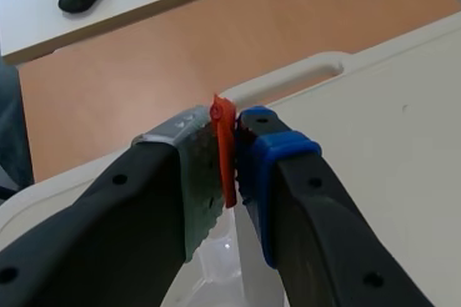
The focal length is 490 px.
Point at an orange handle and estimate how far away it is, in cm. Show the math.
Position in the image: (225, 145)
Opposite edges: (223, 97), (223, 196)
Apparent span = 196 - 97 = 99 px
Physical span ≈ 2.5 cm
Depth = focal length · physical span / apparent span = 490 · 2.5 / 99 = 12.4 cm
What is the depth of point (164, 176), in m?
0.10
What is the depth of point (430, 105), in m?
0.38
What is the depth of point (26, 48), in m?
0.82
